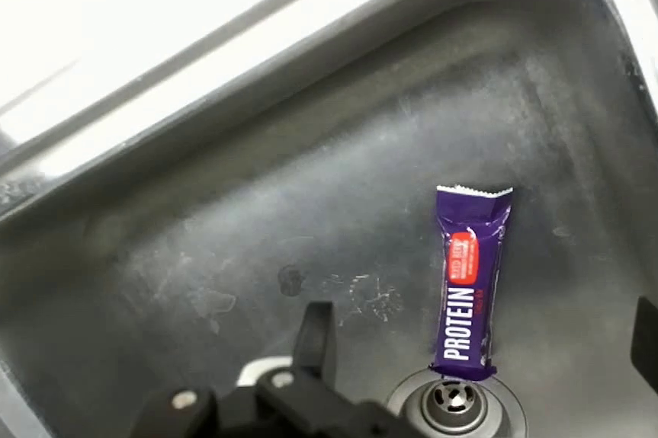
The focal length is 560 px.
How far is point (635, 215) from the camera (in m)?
0.349
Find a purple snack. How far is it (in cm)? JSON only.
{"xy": [470, 209], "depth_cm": 36.4}
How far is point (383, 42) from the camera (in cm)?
32.0
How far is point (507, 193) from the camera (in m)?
0.360
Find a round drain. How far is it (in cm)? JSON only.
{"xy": [467, 413], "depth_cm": 45.2}
